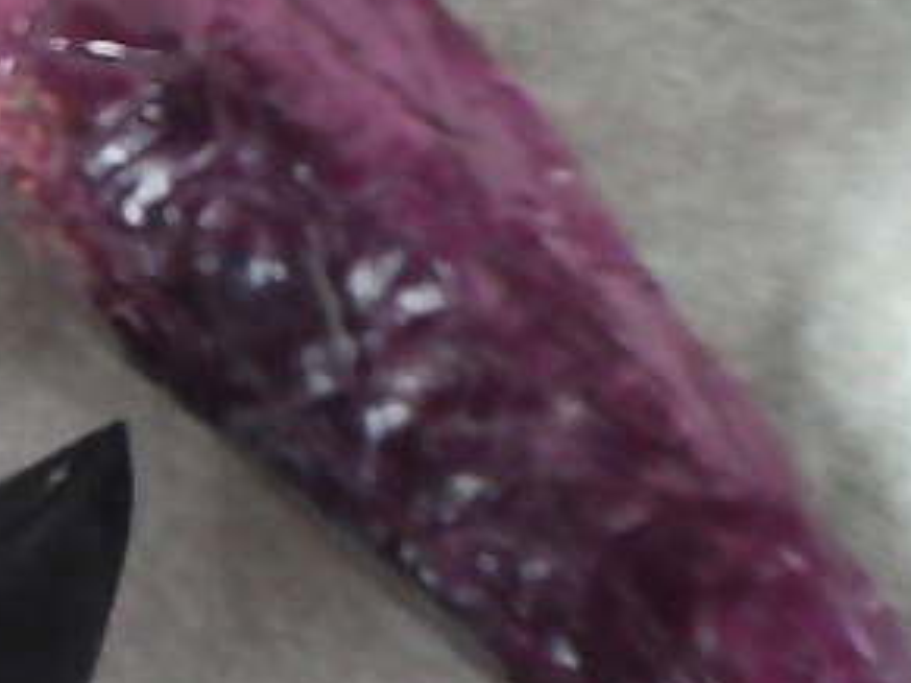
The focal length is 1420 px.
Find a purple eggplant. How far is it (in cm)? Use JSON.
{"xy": [164, 57], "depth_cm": 12.0}
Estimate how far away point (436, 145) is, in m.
0.13
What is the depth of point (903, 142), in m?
0.17
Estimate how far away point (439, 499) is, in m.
0.13
